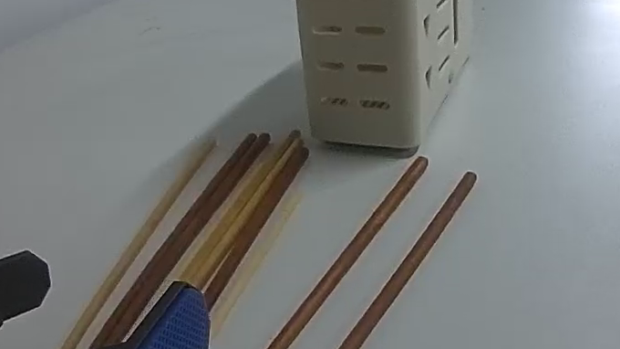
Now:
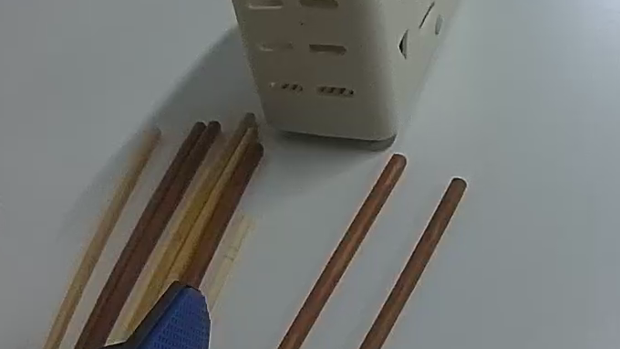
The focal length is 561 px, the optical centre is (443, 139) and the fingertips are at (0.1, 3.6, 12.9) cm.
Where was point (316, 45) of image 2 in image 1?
[364, 65]
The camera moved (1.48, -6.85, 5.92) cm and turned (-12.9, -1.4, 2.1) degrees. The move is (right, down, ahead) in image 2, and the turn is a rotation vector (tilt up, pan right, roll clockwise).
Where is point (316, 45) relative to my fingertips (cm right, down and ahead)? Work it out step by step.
In image 1: (364, 65)
Lens distortion: small
With the camera's turn undone = (364, 65) rotated by (12.9, 1.4, -2.1) degrees = (369, -66)
Shift in y = -66 - 45 = -111 px
Pixels from centre = -66 - 139 = -205 px
Depth = (focal length * move down - pixels from centre * move ahead) / shift = (561 * (-6.85) - (-205) * 5.92) / (-111) = (-3842.85 - (-1213.6)) / (-111) = -2629.25 / (-111) = 23.7 cm
Right of the camera ~ -5.5 cm
Down from the camera ~ -4.1 cm
From the fingertips = (right, down, depth) - fingertips = (-5.5, -4.1, 23.7) - (0.1, 3.6, 12.9) = (-5.6, -7.7, 10.8) cm
Between the fingers? no
